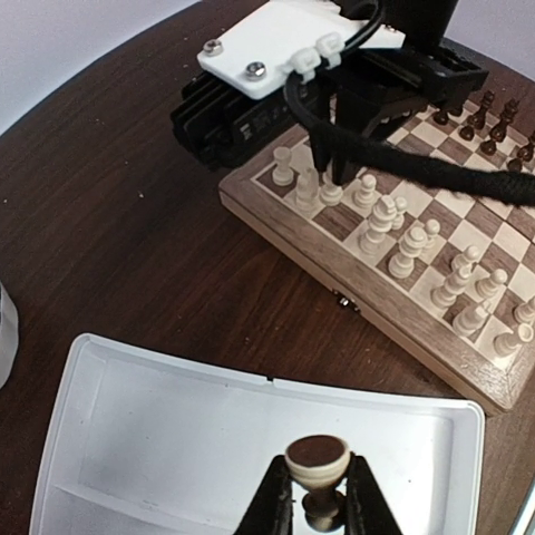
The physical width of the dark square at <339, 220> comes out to 1.2 inches.
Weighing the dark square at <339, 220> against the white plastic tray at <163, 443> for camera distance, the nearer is the white plastic tray.
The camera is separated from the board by 11.5 inches.
